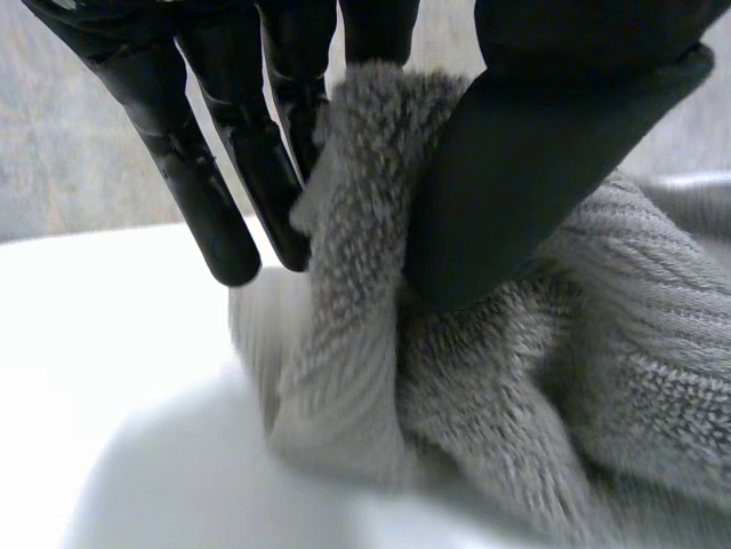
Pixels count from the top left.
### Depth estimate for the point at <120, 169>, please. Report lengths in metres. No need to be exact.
0.56

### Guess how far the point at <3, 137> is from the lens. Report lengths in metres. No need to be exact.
0.52

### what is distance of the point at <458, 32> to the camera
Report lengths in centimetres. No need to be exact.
59

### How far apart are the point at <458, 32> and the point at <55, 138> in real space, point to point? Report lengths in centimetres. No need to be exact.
52

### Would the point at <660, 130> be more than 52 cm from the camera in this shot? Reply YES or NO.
YES.

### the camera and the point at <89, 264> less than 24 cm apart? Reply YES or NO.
NO.

